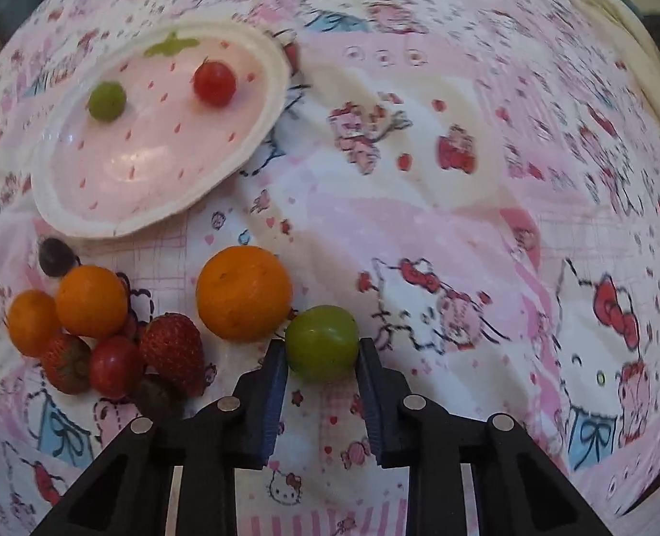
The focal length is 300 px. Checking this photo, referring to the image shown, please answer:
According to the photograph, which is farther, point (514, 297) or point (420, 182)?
point (420, 182)

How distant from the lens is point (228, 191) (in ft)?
0.498

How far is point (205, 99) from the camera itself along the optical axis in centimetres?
16.1

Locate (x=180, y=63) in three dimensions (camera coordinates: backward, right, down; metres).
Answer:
(-0.178, -0.121, -0.169)

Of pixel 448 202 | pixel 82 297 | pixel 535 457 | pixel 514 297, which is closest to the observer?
pixel 535 457

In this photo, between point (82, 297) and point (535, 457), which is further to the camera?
point (82, 297)

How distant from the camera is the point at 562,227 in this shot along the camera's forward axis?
14.5 centimetres

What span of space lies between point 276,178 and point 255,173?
0.013 meters

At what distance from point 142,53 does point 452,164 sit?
26.1cm

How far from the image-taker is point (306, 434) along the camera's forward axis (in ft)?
0.394

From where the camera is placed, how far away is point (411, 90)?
16.2 centimetres

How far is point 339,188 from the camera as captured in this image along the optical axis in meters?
0.153

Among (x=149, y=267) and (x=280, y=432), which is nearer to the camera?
(x=280, y=432)

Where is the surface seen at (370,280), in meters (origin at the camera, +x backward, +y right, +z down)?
(-0.129, 0.018, 0.005)

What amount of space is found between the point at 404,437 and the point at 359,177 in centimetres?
13.0

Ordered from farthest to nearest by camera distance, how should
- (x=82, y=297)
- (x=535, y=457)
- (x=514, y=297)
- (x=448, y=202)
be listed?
(x=448, y=202), (x=514, y=297), (x=82, y=297), (x=535, y=457)

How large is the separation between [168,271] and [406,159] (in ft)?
0.478

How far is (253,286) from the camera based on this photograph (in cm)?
11.4

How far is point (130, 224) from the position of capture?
12.6cm

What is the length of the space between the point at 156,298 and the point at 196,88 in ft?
0.453

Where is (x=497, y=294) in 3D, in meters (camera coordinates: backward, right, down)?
(-0.136, 0.087, 0.013)

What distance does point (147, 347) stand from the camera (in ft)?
0.368

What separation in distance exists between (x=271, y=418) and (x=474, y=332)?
3.91 inches
